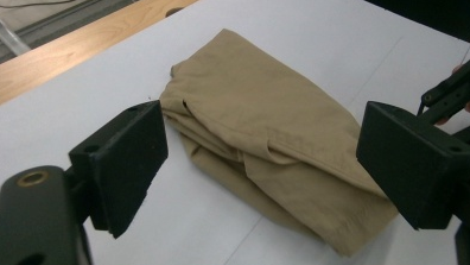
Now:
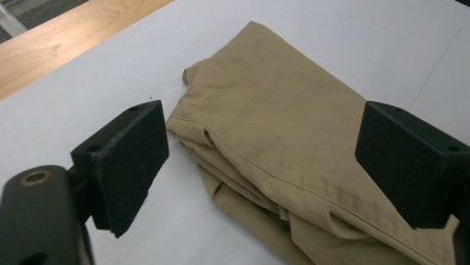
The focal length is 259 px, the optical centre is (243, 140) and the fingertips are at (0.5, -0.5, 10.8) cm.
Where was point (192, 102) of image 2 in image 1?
[175, 85]
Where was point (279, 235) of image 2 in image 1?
[241, 182]
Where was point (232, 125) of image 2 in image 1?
[206, 100]
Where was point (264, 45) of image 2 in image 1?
[233, 45]
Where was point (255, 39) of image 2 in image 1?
[226, 41]
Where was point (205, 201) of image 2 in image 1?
[186, 162]
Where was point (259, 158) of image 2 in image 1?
[223, 119]
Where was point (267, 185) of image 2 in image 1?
[227, 136]
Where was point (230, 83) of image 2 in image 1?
[206, 73]
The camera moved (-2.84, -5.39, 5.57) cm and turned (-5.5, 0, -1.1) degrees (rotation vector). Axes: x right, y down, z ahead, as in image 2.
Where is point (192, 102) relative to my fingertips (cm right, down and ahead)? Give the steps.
In image 1: (175, 85)
Lens distortion: small
With the camera's turn undone = (175, 85) rotated by (5.5, 0, 1.1) degrees = (175, 57)
Disparity in y = 57 − 102 = -45 px
Pixels from centre = 57 − 140 = -83 px
Depth = (focal length × move down − pixels from centre × move ahead) / disparity = (259 × (-5.39) − (-83) × 5.57) / (-45) = (-1396.01 − (-462.31)) / (-45) = -933.7 / (-45) = 20.7 cm
Right of the camera = (x − centre x) × depth / focal length = (192 − 243) × 20.7 / 259 = -4.1 cm
Down from the camera = (y − centre y) × depth / focal length = (102 − 140) × 20.7 / 259 = -3.0 cm
Offset = (right, down, depth) − fingertips = (-4.1, -3.0, 20.7) − (0.5, -0.5, 10.8) = (-4.6, -2.5, 9.9) cm
Between the fingers? no
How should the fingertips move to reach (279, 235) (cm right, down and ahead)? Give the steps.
In image 1: (241, 182)
Lens distortion: small
With the camera's turn undone = (241, 182) rotated by (5.5, 0, 1.1) degrees = (240, 157)
Disparity in y = 157 − 235 = -78 px
Pixels from centre = 157 − 140 = 17 px
Depth = (focal length × move down − pixels from centre × move ahead) / disparity = (259 × (-5.39) − 17 × 5.57) / (-78) = (-1396.01 − 94.69) / (-78) = -1490.7 / (-78) = 19.1 cm
Right of the camera = (x − centre x) × depth / focal length = (279 − 243) × 19.1 / 259 = 2.7 cm
Down from the camera = (y − centre y) × depth / focal length = (235 − 140) × 19.1 / 259 = 7.0 cm
Offset = (right, down, depth) − fingertips = (2.7, 7.0, 19.1) − (0.5, -0.5, 10.8) = (2.2, 7.5, 8.3) cm
Between the fingers? no
